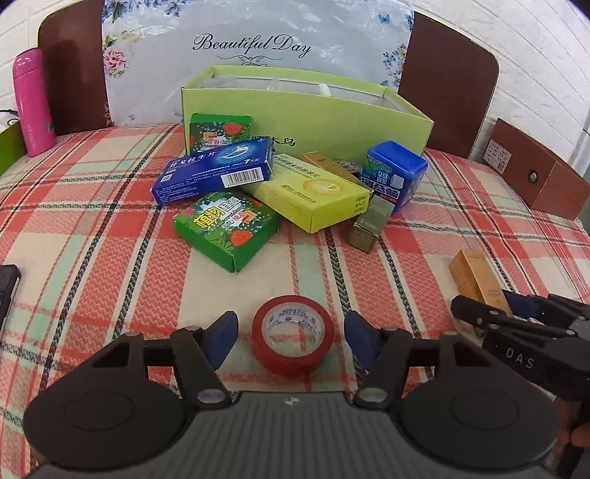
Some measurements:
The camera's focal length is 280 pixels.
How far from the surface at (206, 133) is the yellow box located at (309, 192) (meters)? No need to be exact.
approx. 0.12m
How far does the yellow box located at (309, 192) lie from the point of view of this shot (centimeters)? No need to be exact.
approx. 20cm
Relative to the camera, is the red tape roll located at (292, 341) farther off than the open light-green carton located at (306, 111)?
no
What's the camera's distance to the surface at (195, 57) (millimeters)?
approx. 315mm
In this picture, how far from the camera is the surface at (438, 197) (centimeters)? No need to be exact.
approx. 32cm
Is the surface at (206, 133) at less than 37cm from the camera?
yes
